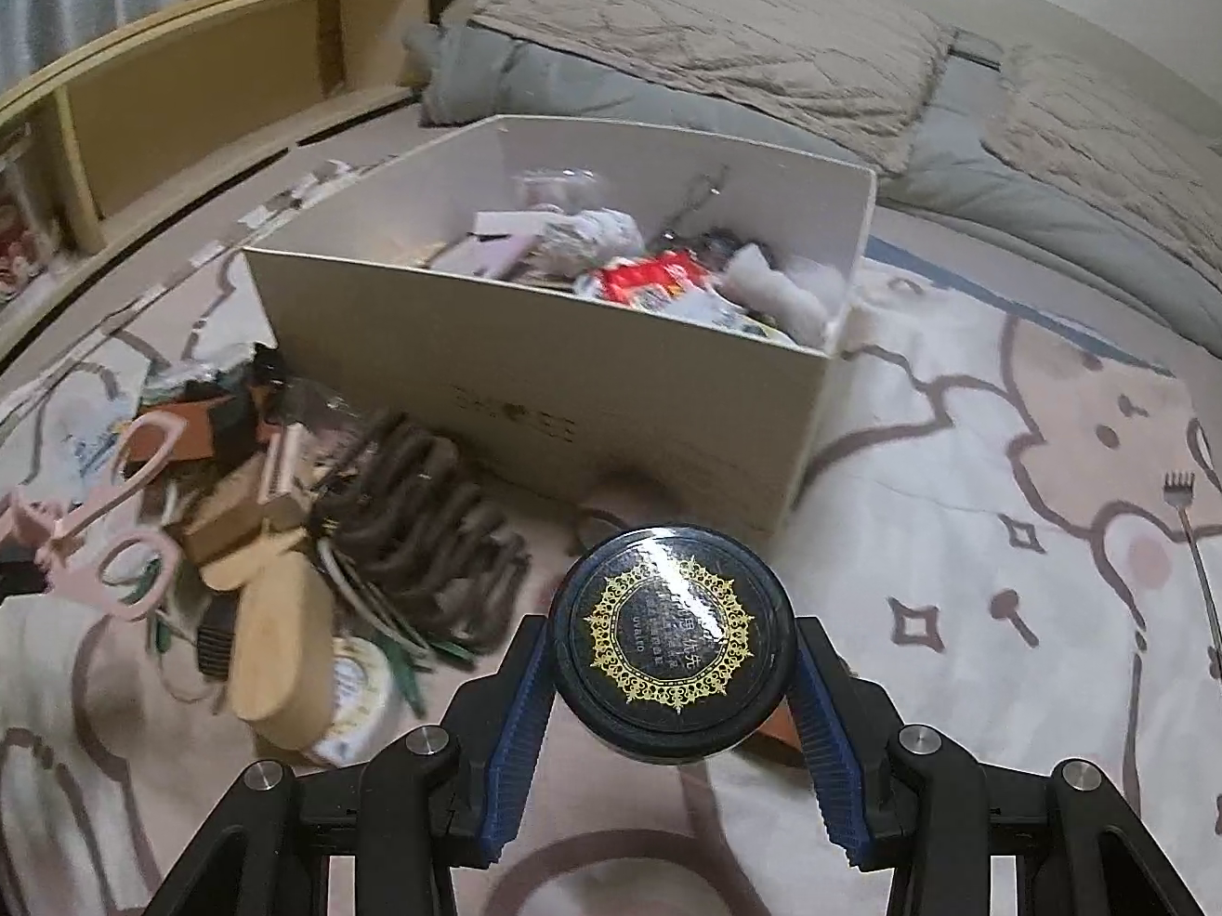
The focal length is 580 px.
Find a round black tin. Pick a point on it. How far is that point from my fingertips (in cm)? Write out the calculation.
Where the fingertips would meet: at (677, 642), depth: about 12.9 cm
Round black tin: at (669, 627), depth: about 10.4 cm
Ahead = object depth - fingertip depth = 10.4 - 12.9 = -2.5 cm
Right of the fingertips: about -0.2 cm
Down from the fingertips: about -1.0 cm
Straight-line distance = sqrt(ahead^2 + right^2 + down^2) = sqrt((-2.5)^2 + (-0.2)^2 + (-1.0)^2) = 2.7 cm
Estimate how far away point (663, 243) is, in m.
0.395
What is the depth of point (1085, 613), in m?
0.242
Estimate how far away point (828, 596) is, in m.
0.244
